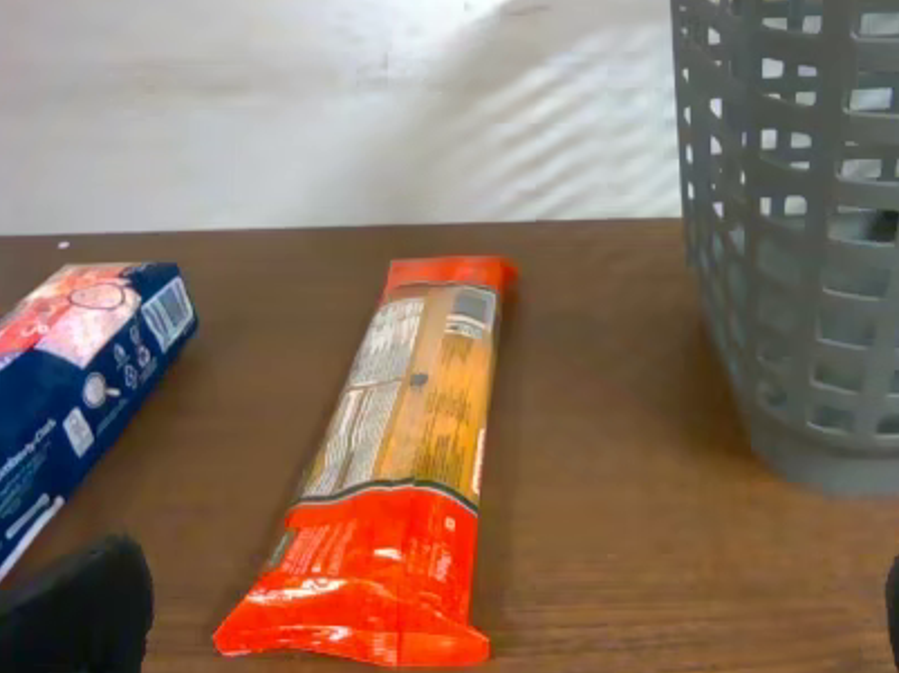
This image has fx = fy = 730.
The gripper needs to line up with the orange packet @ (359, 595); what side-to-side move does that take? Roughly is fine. 6 centimeters left
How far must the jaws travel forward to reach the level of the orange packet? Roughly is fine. 12 centimeters
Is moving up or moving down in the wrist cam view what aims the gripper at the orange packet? down
